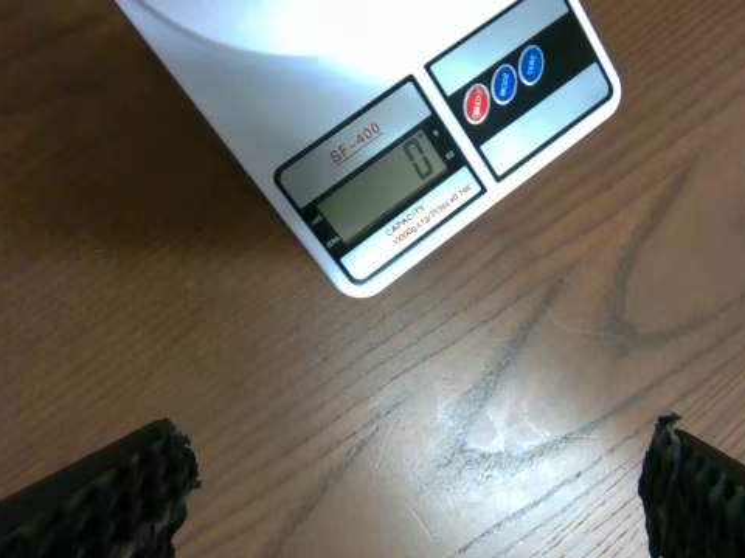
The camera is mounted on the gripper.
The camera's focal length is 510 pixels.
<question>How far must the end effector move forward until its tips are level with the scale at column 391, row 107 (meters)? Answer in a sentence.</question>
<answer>The fingertips would draw even with the scale at column 391, row 107 after a forward move of 0.134 meters.</answer>
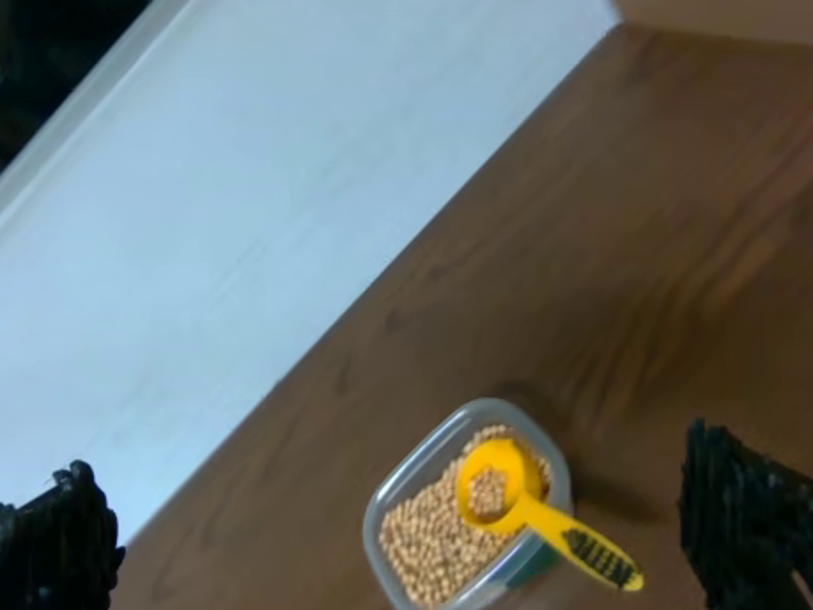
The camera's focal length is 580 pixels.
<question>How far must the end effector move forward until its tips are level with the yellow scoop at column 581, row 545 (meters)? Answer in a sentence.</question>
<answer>The fingertips would draw even with the yellow scoop at column 581, row 545 after a forward move of 0.176 meters.</answer>
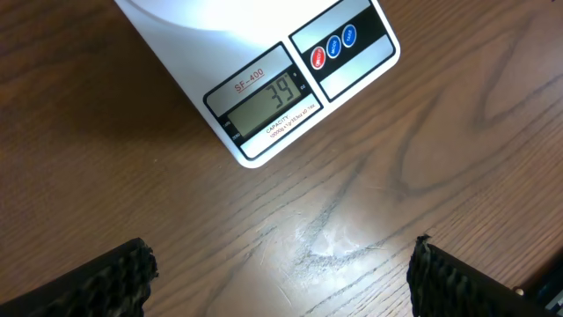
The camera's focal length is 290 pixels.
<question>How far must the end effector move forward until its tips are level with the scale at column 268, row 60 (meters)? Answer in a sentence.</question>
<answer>The fingertips would draw even with the scale at column 268, row 60 after a forward move of 0.135 meters.</answer>
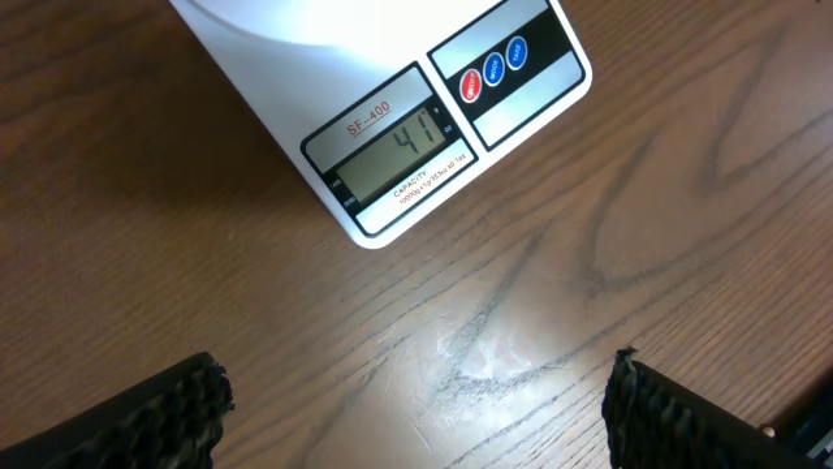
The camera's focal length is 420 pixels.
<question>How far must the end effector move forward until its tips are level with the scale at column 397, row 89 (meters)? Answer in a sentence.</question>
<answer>The fingertips would draw even with the scale at column 397, row 89 after a forward move of 0.135 meters.</answer>
